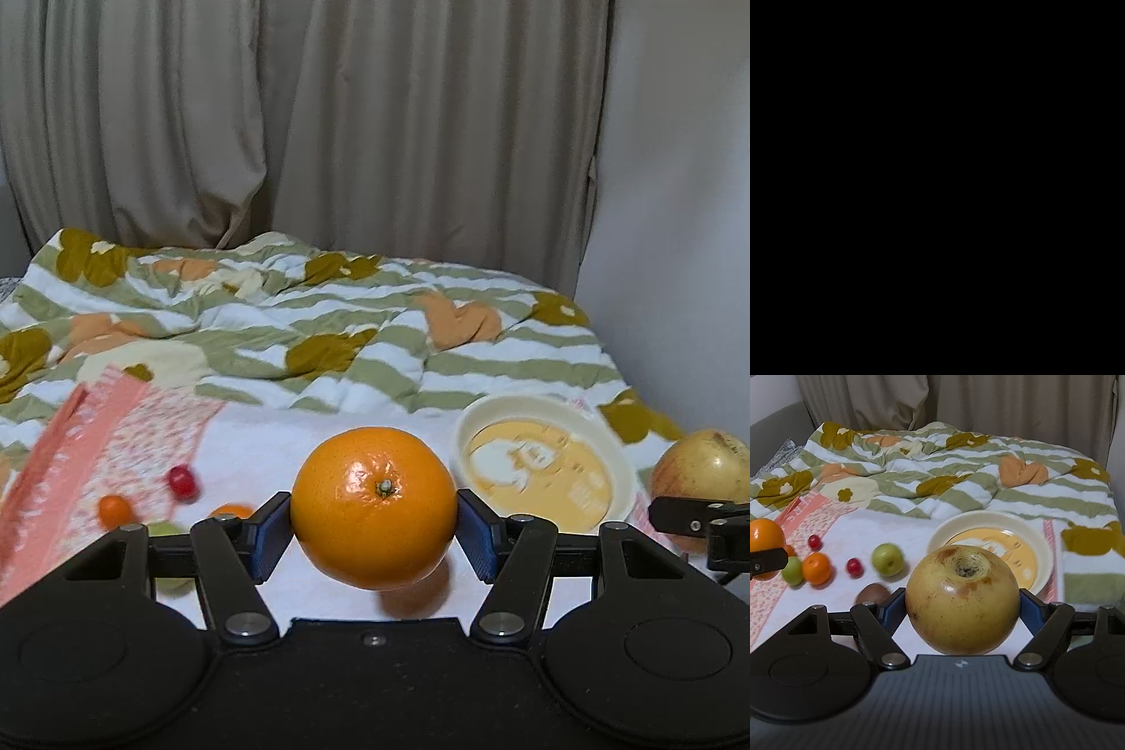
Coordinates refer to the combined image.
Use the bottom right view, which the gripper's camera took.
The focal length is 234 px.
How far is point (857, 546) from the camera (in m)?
0.42
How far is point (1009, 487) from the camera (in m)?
0.88
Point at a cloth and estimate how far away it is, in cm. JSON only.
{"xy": [770, 599], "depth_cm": 32.5}
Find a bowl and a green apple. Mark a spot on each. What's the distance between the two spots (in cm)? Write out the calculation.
Bowl: at (1046, 544), depth: about 36.2 cm
Green apple: at (888, 560), depth: about 34.3 cm
Difference across the image: about 25.0 cm
Depth difference = 36.2 - 34.3 = 1.9 cm
Total distance = sqrt(difference across the image^2 + depth difference^2) = sqrt(25.0^2 + 1.9^2) = 25.1 cm
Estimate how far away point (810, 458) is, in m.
1.05
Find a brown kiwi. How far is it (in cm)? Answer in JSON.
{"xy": [873, 593], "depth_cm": 30.2}
